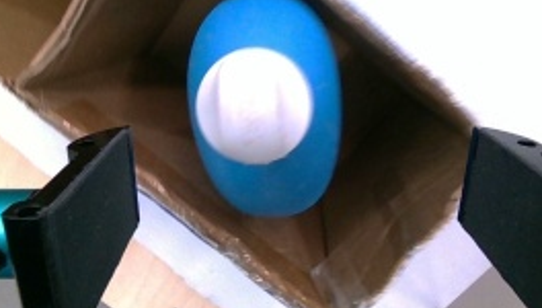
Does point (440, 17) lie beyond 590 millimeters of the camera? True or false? False
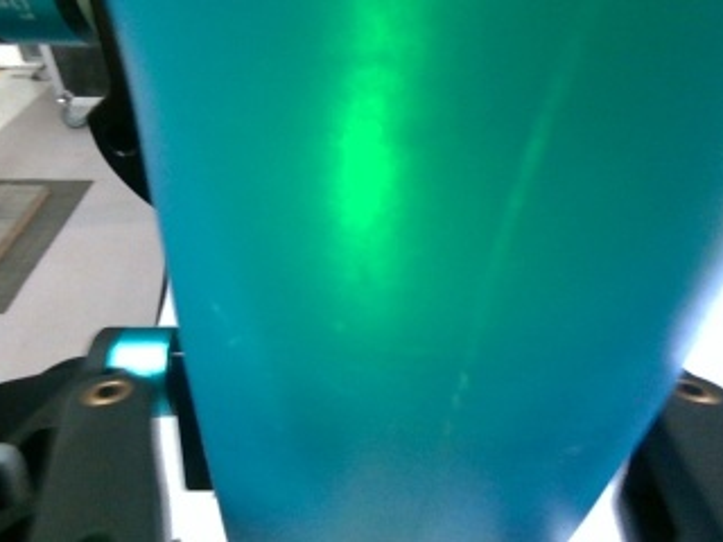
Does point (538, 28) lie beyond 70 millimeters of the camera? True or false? False
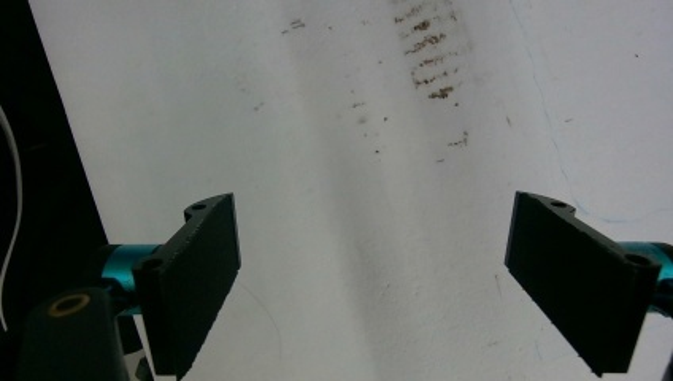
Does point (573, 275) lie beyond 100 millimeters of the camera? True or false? False
